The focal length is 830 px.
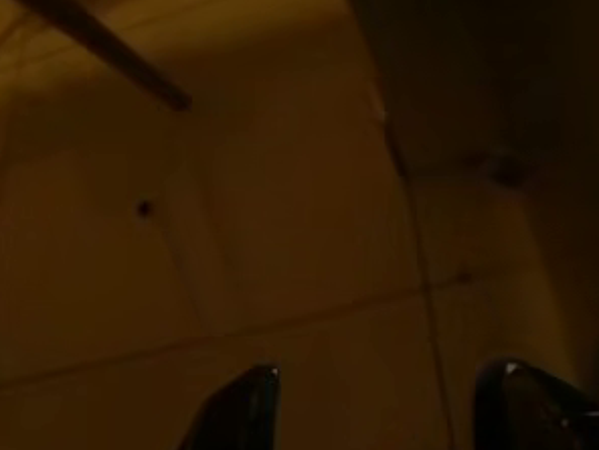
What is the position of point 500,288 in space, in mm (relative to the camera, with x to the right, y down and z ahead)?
(225, 71, 905)

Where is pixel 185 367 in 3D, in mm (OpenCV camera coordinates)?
(-134, 169, 974)

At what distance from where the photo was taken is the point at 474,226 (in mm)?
967

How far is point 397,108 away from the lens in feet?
3.00

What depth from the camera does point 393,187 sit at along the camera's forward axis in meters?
1.04

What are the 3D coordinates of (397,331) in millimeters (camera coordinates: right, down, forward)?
(111, 120, 919)

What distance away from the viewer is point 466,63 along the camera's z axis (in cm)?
84.6

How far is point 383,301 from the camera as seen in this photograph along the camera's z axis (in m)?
0.95

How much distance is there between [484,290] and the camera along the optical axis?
0.91 m

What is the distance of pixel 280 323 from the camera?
972 millimetres

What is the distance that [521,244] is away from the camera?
3.045 ft

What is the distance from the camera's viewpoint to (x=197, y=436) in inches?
3.49
